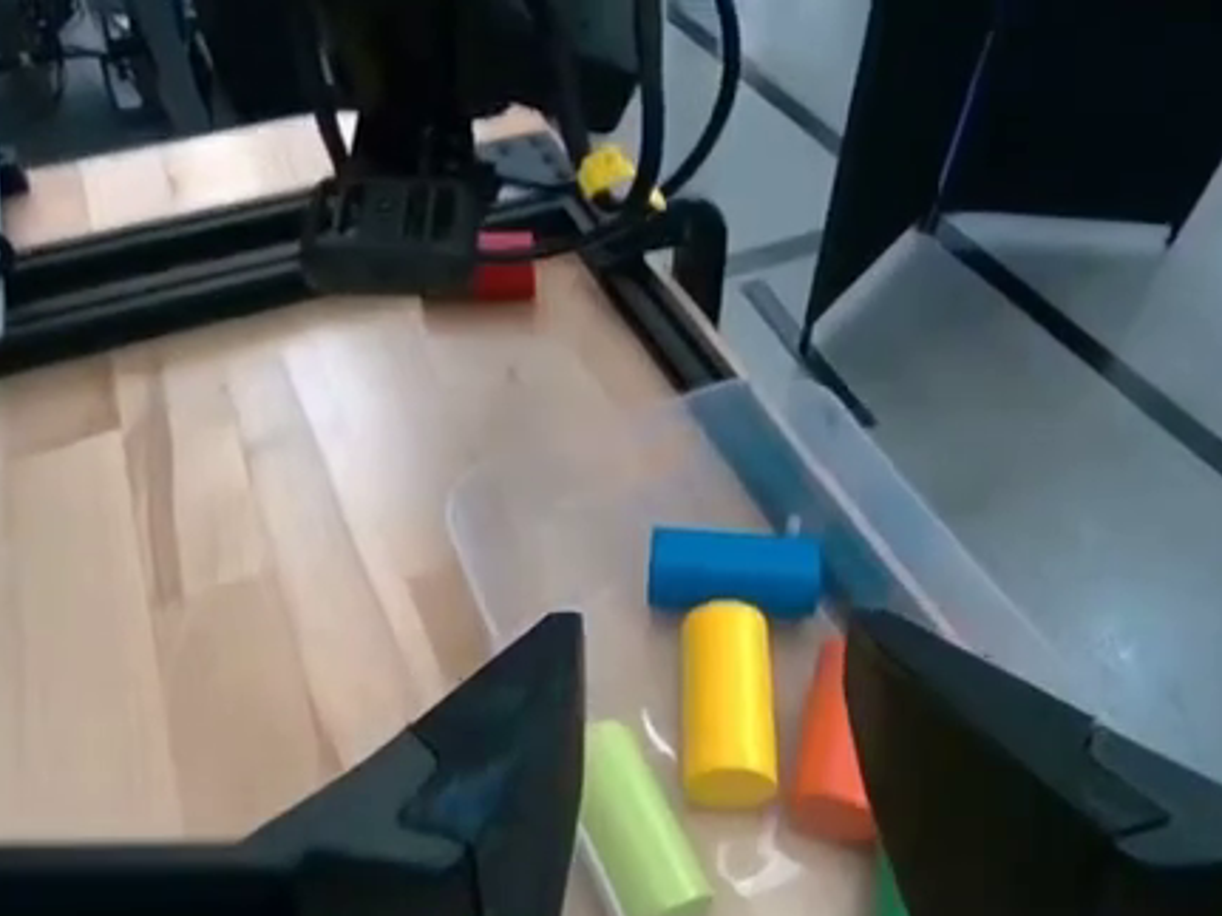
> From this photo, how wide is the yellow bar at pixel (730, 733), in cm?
2.8 centimetres
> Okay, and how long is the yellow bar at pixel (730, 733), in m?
0.066 metres
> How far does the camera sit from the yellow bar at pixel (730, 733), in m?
0.286 metres
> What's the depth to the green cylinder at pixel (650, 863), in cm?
26.1 centimetres
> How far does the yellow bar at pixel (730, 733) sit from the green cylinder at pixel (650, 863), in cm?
4.7 centimetres
